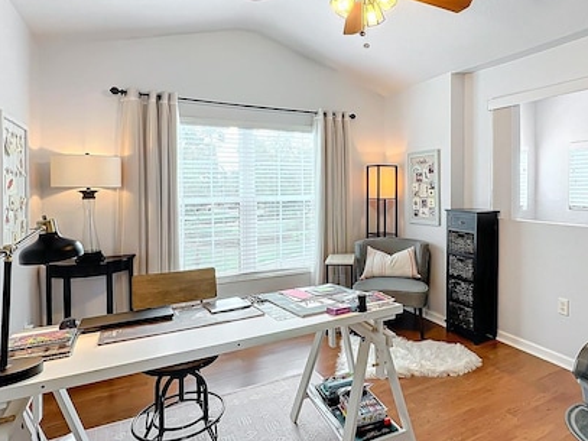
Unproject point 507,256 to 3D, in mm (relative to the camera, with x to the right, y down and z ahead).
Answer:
(1866, 313, 3324)

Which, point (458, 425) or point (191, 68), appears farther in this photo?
point (191, 68)

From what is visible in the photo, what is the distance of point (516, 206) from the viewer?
337 cm

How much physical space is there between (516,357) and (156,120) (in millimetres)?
3578

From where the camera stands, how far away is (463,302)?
3.50 meters

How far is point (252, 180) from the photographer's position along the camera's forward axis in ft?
13.8

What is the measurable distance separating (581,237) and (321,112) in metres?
2.68

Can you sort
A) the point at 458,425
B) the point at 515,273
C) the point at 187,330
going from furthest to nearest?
the point at 515,273 → the point at 458,425 → the point at 187,330

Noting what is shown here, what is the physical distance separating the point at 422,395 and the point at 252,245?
2216 millimetres

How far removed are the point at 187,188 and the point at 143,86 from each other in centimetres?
96

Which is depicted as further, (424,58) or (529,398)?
(424,58)

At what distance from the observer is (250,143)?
4159 millimetres

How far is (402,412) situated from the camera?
1.97 meters

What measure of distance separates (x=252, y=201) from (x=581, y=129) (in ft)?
12.4

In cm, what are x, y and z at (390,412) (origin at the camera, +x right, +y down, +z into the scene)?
(61, 116, 253)

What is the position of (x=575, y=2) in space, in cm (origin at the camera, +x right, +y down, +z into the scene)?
(172, -133, 214)

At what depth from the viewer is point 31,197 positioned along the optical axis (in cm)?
337

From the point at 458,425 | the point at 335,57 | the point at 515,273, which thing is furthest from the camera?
the point at 335,57

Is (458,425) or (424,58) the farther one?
(424,58)

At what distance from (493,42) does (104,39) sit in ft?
10.3

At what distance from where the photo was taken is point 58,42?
3478mm

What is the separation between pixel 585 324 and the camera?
2.73 metres

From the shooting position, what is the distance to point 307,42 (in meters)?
3.85
